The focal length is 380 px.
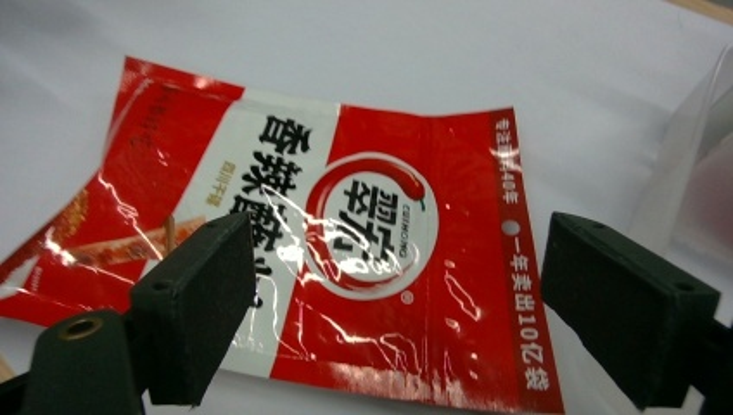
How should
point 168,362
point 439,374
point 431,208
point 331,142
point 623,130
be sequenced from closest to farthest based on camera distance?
1. point 168,362
2. point 439,374
3. point 431,208
4. point 331,142
5. point 623,130

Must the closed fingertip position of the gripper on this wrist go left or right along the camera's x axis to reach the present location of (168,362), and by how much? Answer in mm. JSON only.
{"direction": "left", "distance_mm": 43}

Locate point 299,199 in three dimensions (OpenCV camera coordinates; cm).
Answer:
(-3.2, -0.3, 18.2)

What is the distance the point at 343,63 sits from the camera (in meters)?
0.252

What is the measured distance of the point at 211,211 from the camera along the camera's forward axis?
0.168 m

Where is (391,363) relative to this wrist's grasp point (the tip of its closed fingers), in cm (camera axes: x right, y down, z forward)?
(0.1, 5.3, 2.9)

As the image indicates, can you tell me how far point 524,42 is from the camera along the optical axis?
0.927 feet

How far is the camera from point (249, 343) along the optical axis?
0.142m

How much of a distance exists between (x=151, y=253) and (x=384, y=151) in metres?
0.123

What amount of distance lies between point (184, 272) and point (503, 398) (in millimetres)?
116

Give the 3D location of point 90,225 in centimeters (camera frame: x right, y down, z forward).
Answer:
(-10.8, 0.7, 14.7)

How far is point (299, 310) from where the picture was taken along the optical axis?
152mm

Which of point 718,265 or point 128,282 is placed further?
point 718,265

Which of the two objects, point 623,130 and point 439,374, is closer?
point 439,374

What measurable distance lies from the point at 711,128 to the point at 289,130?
0.223m

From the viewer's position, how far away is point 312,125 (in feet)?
0.697

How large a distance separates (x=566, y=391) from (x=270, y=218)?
14.3 centimetres

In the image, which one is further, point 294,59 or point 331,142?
point 294,59

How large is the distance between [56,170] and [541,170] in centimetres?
25.8

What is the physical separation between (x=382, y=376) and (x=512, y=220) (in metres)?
0.092

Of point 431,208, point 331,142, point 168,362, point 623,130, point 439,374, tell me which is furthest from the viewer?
point 623,130

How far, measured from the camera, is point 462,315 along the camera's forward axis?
0.495ft

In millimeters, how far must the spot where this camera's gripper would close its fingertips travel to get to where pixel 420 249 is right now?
61

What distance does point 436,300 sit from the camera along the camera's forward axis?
0.156 metres

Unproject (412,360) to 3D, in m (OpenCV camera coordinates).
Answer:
(0.018, 0.058, 0.142)

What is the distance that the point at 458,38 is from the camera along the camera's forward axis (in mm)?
279

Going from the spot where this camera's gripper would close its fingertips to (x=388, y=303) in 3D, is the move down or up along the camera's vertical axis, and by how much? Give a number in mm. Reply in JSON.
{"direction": "down", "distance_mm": 33}
